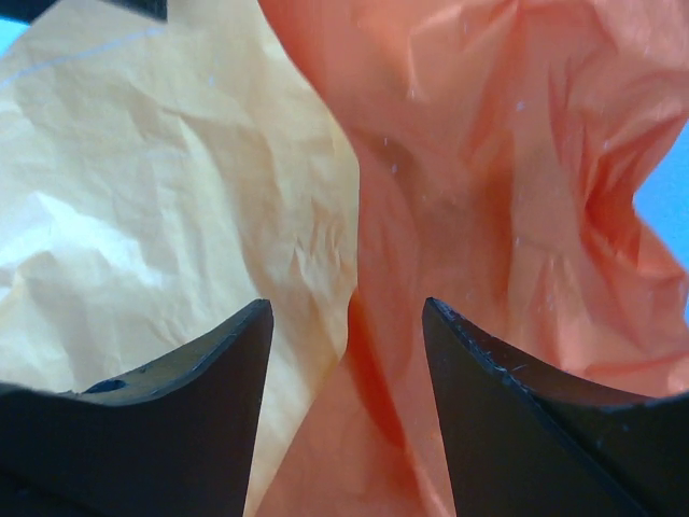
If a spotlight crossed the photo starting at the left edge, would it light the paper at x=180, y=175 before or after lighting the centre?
before

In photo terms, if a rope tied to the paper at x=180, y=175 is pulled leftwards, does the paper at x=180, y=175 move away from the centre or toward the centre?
away from the centre

